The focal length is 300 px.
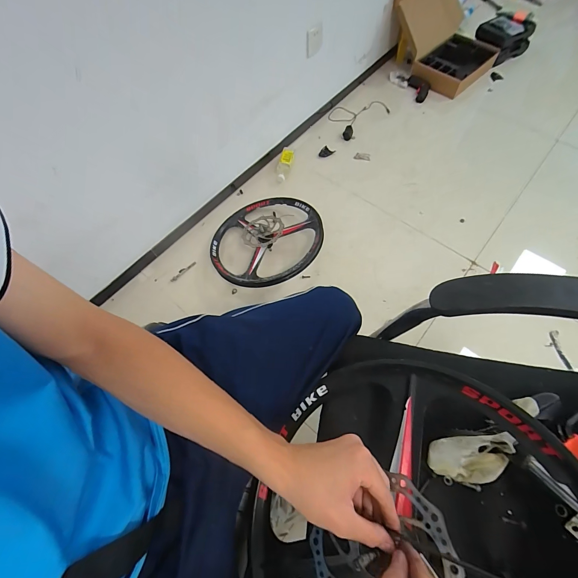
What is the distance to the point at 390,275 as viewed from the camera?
1.031m

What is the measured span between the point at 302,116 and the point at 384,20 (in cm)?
60.2

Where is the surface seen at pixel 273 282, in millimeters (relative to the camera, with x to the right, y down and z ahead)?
(-50, -20, 951)

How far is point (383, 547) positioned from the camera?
0.939 feet

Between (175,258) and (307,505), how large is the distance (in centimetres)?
101.2

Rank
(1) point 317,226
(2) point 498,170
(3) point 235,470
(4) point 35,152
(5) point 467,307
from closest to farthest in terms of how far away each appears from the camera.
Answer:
(5) point 467,307 → (3) point 235,470 → (4) point 35,152 → (1) point 317,226 → (2) point 498,170

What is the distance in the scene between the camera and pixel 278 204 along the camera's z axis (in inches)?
46.54

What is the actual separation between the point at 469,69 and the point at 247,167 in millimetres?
1217

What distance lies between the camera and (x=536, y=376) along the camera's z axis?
473 mm

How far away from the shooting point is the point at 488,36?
5.057 ft

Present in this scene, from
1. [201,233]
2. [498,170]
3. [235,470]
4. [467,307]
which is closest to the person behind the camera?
[467,307]

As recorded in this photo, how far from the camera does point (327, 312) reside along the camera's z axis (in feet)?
1.583

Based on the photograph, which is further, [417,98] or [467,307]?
[417,98]

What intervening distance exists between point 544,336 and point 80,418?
47.52 inches

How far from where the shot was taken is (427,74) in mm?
1428

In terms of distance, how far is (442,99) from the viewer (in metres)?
1.458

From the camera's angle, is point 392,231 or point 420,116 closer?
point 392,231

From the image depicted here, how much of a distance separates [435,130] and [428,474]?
1.515m

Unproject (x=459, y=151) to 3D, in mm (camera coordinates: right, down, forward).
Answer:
(800, -647, 1395)

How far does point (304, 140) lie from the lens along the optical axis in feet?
4.636

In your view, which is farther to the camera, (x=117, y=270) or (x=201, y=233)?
(x=201, y=233)

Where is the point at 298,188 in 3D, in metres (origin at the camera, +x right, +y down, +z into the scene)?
(0.039, -0.423, 1.248)

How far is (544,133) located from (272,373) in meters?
1.821
